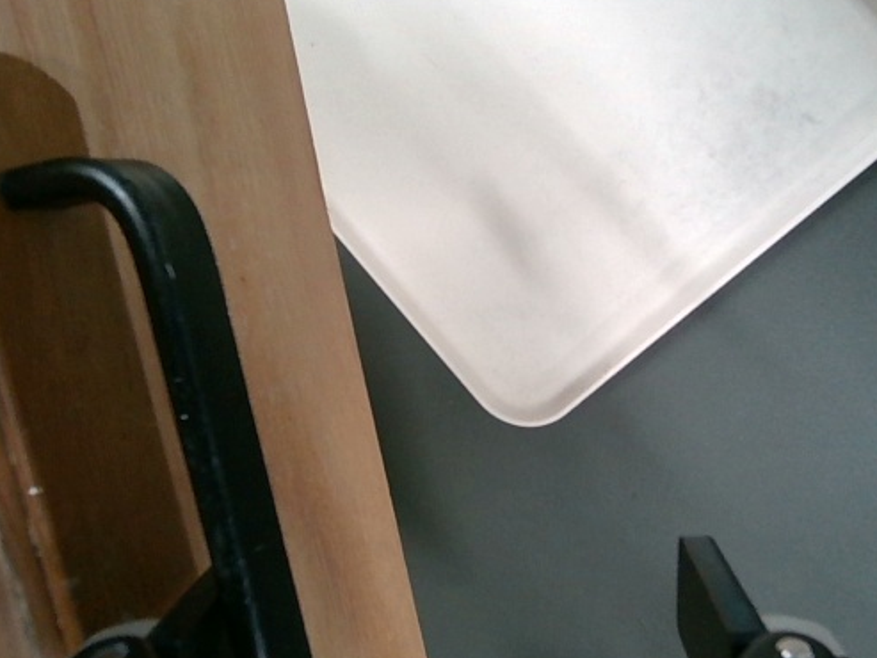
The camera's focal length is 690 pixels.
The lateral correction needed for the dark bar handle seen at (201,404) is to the left.
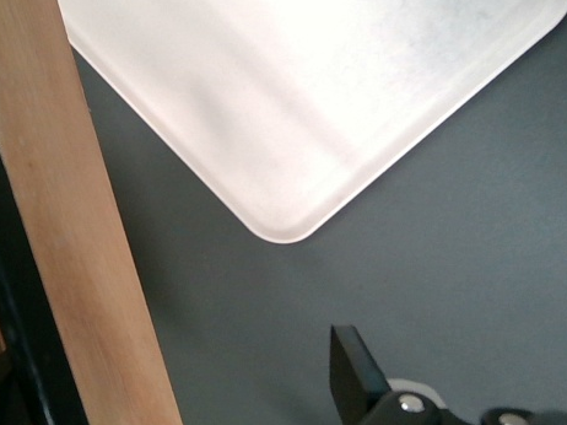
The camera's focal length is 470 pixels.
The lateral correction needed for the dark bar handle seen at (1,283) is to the left.
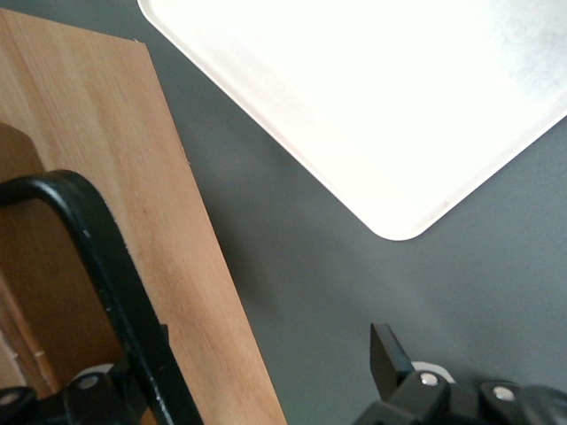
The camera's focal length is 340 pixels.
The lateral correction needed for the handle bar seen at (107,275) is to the left.
